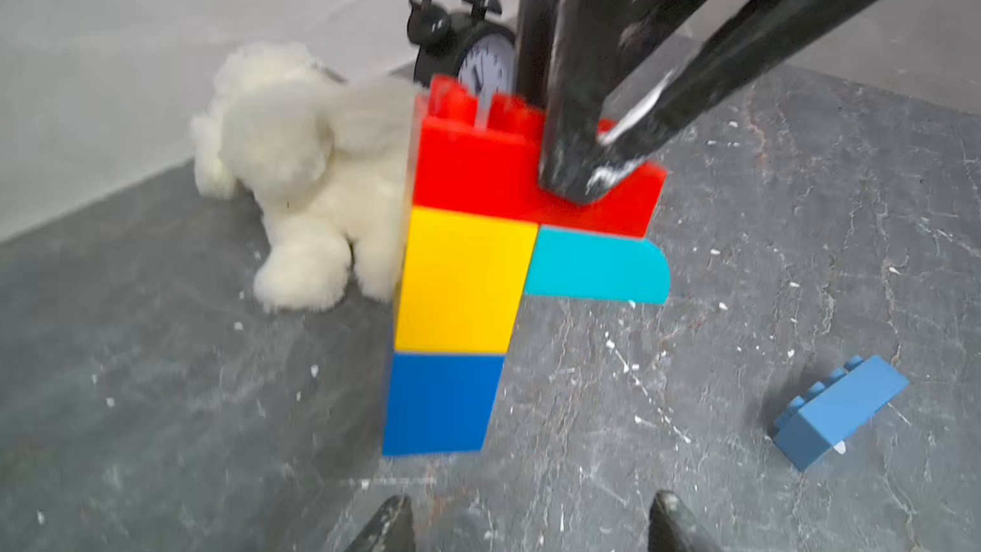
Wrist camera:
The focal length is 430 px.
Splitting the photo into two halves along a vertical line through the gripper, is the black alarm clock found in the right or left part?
Left
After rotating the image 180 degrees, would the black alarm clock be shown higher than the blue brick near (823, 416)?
No
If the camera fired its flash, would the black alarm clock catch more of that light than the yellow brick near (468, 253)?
No
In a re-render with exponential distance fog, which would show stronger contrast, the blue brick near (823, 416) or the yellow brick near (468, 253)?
The yellow brick
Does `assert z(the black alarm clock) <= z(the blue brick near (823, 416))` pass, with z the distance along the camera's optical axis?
No
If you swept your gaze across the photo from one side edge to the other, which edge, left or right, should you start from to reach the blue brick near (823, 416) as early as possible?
Right
